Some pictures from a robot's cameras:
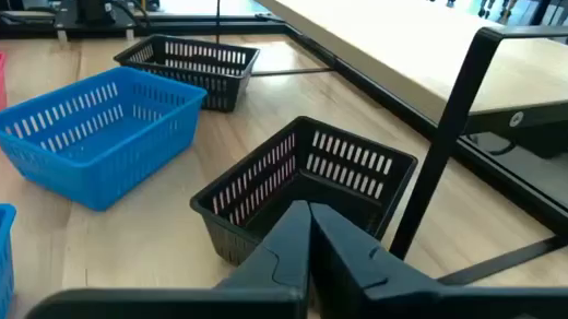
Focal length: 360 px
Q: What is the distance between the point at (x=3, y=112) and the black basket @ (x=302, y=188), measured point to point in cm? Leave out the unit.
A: 26.1
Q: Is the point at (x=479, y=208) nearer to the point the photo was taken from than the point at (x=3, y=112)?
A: no
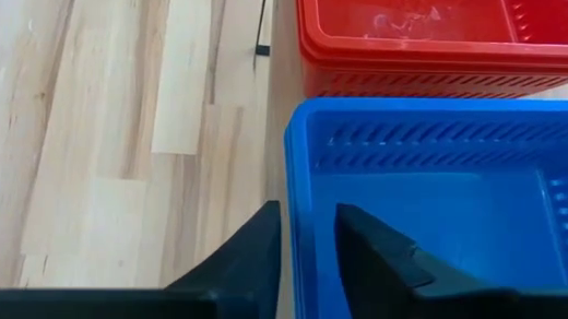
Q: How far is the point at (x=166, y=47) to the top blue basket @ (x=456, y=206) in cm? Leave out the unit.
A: 30.0
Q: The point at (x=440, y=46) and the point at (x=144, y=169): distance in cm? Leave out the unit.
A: 26.6
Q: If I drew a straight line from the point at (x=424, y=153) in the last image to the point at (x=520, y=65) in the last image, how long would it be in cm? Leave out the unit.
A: 5.0
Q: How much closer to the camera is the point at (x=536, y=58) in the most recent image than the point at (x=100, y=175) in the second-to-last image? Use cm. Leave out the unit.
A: 12.4
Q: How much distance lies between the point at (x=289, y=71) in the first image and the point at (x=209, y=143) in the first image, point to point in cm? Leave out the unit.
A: 25.4
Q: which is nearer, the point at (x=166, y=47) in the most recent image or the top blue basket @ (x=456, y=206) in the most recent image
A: top blue basket @ (x=456, y=206) in the most recent image
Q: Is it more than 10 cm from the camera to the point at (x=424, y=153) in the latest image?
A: yes
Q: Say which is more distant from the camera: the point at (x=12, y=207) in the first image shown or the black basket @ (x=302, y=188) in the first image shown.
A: black basket @ (x=302, y=188) in the first image shown
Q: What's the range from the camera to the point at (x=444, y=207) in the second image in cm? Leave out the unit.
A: 17.5
